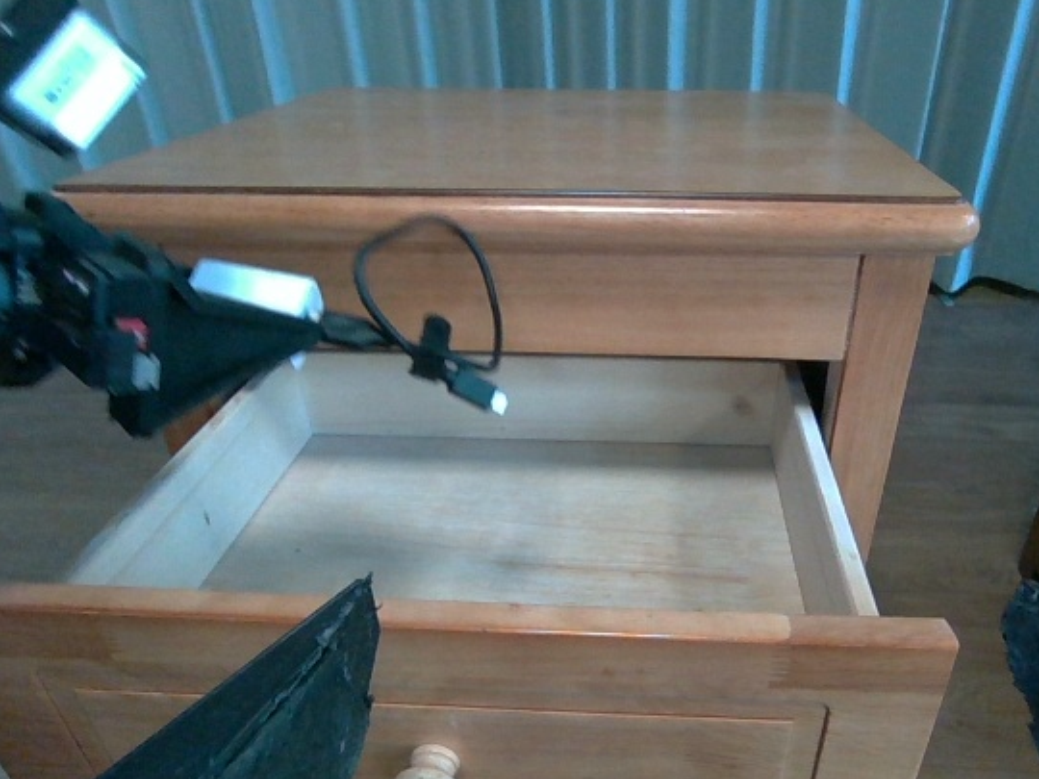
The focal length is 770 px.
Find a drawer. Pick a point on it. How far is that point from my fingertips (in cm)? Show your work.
Where the fingertips would meet: pixel (675, 598), depth: about 10.0 cm
Drawer: pixel (655, 662), depth: about 26.2 cm
Ahead = object depth - fingertip depth = 26.2 - 10.0 = 16.2 cm
Right of the fingertips: about 0.6 cm
Down from the fingertips: about 5.8 cm
Straight-line distance = sqrt(ahead^2 + right^2 + down^2) = sqrt(16.2^2 + 0.6^2 + 5.8^2) = 17.2 cm
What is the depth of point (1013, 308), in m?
1.536
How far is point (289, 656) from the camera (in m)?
0.081
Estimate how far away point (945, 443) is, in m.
1.110
